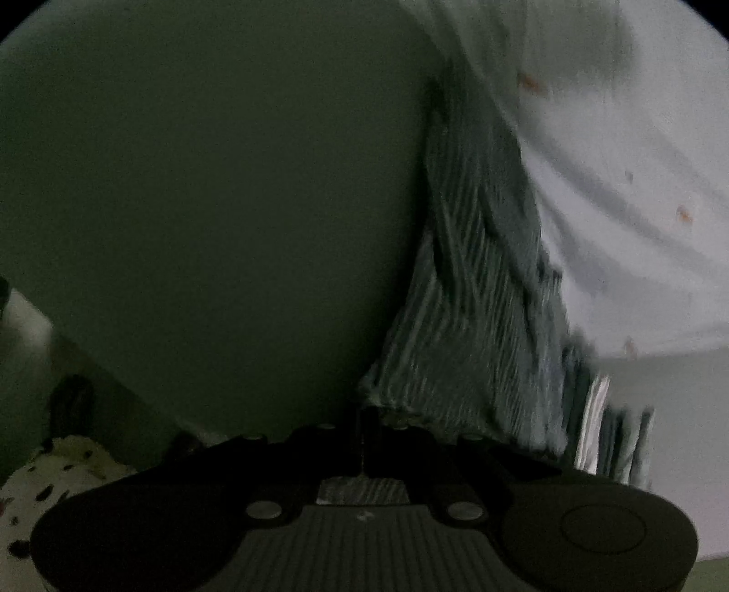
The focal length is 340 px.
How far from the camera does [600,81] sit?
0.389 m

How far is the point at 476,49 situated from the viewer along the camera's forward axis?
18.64 inches

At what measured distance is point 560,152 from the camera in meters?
0.571

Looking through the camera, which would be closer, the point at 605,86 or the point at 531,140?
the point at 605,86

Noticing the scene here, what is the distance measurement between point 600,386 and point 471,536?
853mm

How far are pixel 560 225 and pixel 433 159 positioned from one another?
1.839 ft

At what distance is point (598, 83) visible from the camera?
395 mm

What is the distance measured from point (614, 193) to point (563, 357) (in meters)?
0.439

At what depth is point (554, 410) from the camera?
637 mm

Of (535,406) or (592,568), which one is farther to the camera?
(535,406)

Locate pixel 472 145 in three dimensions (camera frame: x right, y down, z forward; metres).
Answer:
(0.140, -0.234, 0.385)

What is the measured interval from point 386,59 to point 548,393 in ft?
2.121

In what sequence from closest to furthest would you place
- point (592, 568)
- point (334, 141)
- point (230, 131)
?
point (592, 568), point (230, 131), point (334, 141)

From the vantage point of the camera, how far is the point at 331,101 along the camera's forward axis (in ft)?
0.823

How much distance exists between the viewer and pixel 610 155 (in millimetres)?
501

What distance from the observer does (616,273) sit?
0.721 metres

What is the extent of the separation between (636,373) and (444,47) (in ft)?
3.540

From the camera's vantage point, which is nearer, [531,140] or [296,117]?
[296,117]

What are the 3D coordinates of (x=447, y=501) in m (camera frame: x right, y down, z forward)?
(0.017, 0.036, 0.061)

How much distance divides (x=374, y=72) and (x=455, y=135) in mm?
131

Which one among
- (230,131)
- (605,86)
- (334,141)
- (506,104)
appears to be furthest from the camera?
(506,104)

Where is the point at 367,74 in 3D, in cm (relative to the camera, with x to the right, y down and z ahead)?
(0.3, -27.5, 29.9)

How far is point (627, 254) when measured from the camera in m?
0.660
